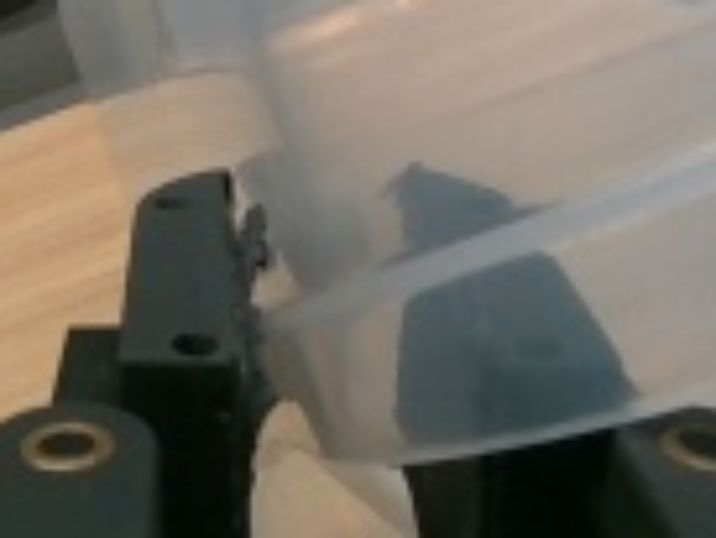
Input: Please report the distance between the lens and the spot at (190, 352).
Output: Depth: 8.4 cm.
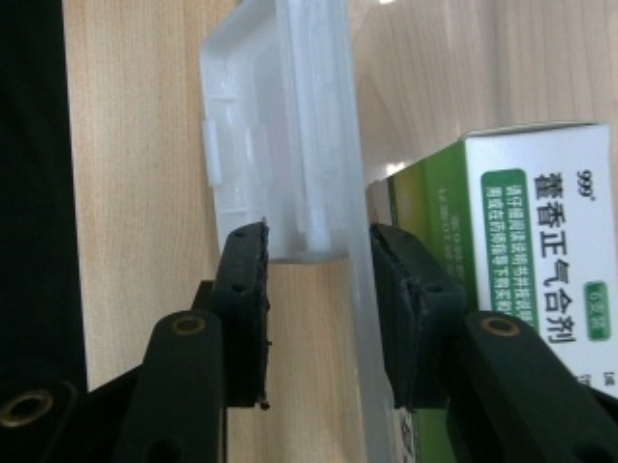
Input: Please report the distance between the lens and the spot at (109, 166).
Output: Depth: 17.5 cm.
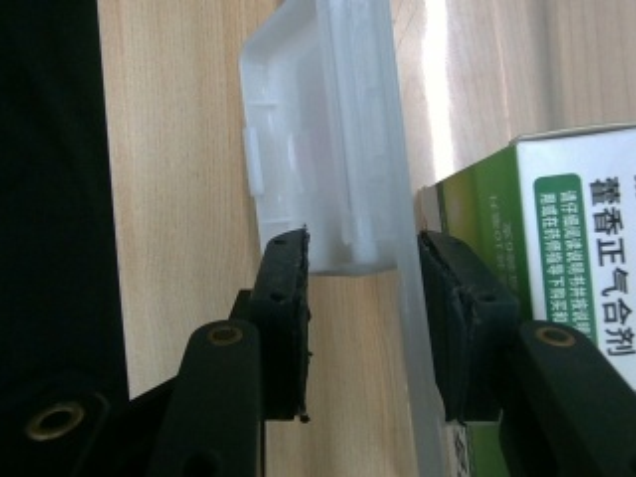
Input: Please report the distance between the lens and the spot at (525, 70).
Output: Depth: 17.4 cm.
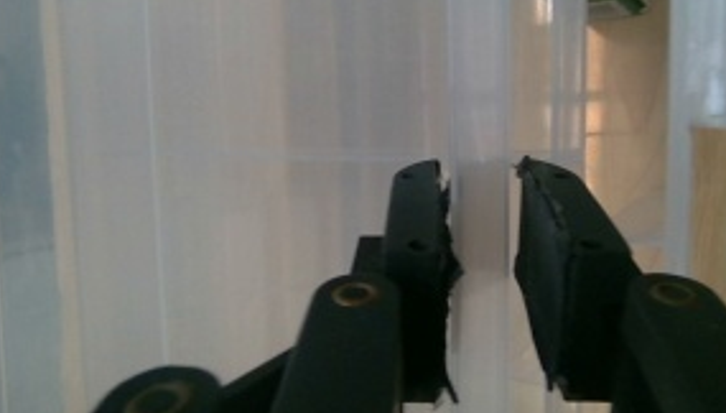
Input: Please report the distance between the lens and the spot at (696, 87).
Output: Depth: 11.7 cm.
